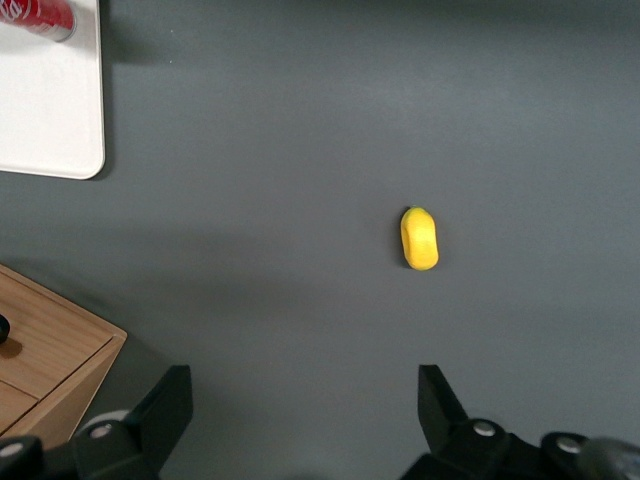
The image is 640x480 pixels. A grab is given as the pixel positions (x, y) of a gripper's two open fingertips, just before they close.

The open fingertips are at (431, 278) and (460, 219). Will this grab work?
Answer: No

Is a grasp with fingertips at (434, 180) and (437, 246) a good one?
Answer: No

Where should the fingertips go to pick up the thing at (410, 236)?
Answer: [[394, 239], [439, 234]]

